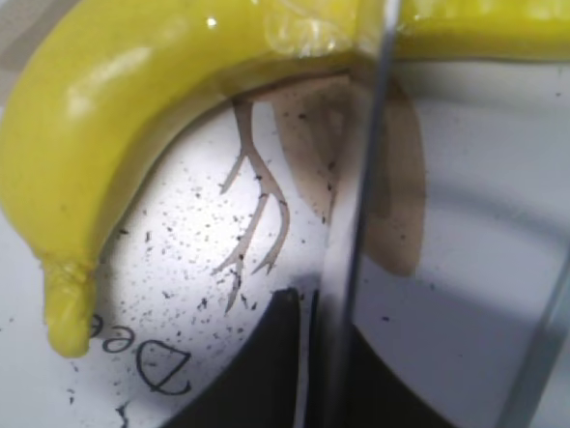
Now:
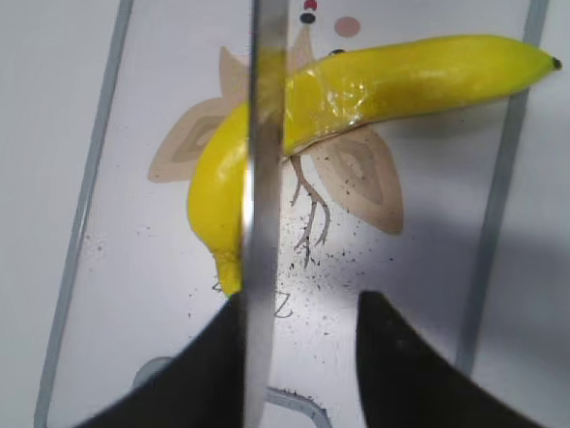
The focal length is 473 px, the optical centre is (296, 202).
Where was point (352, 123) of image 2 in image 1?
[374, 48]
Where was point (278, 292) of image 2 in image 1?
[170, 348]
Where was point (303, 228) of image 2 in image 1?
[237, 238]
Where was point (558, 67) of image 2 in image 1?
out of view
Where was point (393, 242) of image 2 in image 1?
[396, 289]
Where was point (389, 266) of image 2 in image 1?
[381, 331]
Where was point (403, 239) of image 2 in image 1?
[414, 286]
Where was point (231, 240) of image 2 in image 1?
[81, 239]
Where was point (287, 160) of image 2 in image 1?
[226, 105]
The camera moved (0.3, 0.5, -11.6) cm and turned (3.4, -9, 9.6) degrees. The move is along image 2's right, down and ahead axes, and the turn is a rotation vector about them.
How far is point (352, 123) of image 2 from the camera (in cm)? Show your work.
Same point in image 1: (374, 48)
Lens distortion: small
Without the rotation = (374, 48) rotated by (-3.4, 9, -9.6) degrees = (425, 56)
Shift in x = 425 − 352 = 73 px
Pixels from centre = 425 − 296 = 129 px
Depth = (focal length × move right − pixels from centre × move ahead) / shift = (473 × 0.3 − 129 × (-11.6)) / 73 = (141.9 − (-1496.4)) / 73 = 1638.3 / 73 = 22.4 cm
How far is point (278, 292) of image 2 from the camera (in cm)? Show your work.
Same point in image 1: (170, 348)
Lens distortion: small
Without the rotation = (170, 348) rotated by (-3.4, 9, -9.6) degrees = (273, 388)
Shift in y = 388 − 292 = 96 px
Pixels from centre = 388 − 202 = 186 px
Depth = (focal length × move down − pixels from centre × move ahead) / shift = (473 × 0.5 − 186 × (-11.6)) / 96 = (236.5 − (-2157.6)) / 96 = 2394.1 / 96 = 24.9 cm
